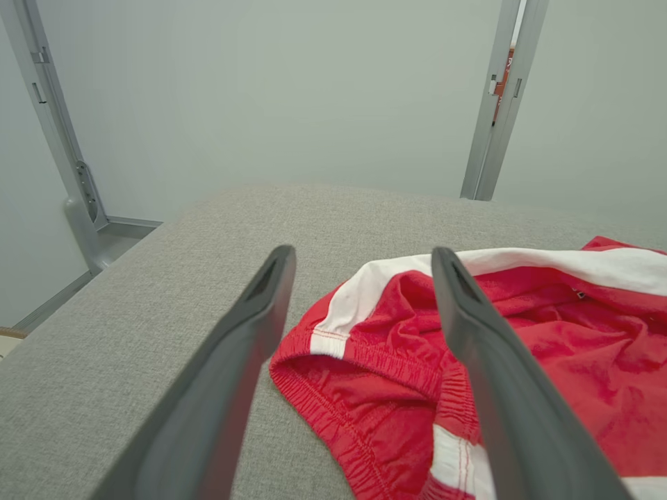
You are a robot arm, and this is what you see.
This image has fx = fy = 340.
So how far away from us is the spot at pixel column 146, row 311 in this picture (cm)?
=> Around 27.9 cm.
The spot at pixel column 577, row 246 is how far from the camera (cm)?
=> Around 34.7 cm.
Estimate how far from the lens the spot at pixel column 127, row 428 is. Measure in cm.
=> Around 20.2 cm.
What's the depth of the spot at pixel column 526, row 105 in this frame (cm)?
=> Around 63.7 cm.
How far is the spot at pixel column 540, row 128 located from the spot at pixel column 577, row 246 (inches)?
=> Around 16.6 in.
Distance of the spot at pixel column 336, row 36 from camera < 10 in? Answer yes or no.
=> No.
